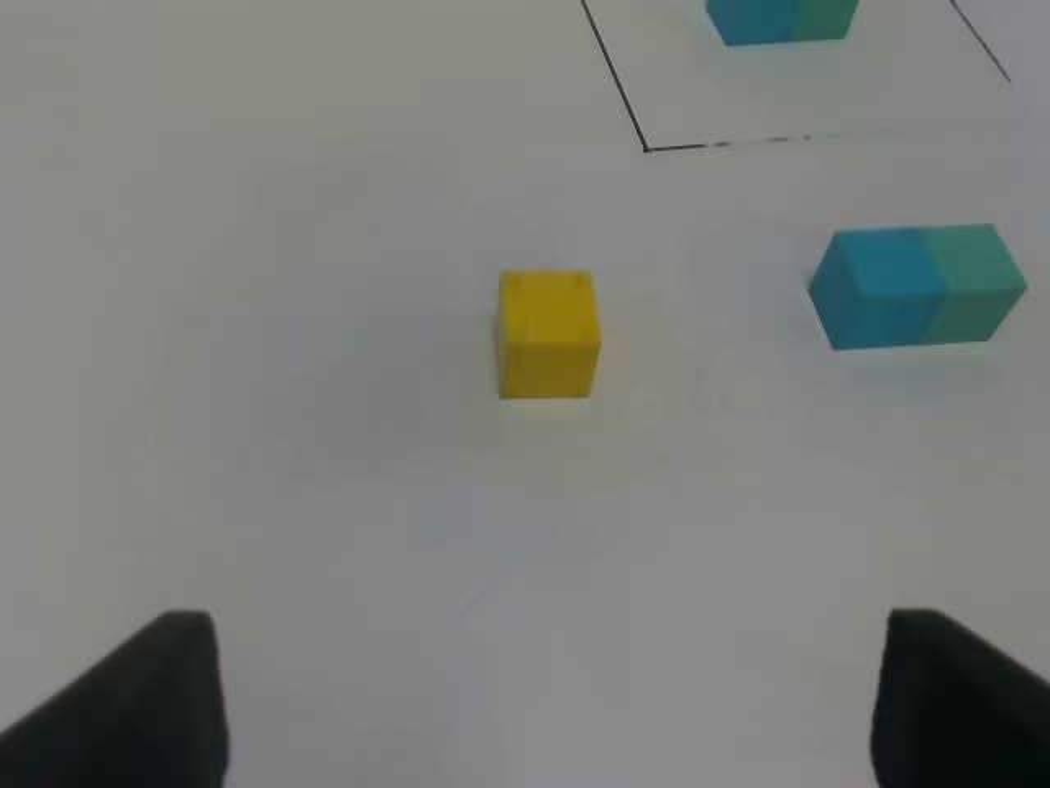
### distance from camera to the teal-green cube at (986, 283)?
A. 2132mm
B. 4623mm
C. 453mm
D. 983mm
C

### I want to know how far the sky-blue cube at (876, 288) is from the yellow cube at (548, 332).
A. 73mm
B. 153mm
B

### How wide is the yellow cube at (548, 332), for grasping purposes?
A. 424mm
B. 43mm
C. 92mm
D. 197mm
B

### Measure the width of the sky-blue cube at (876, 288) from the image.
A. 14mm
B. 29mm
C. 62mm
C

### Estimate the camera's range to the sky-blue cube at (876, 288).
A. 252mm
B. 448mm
B

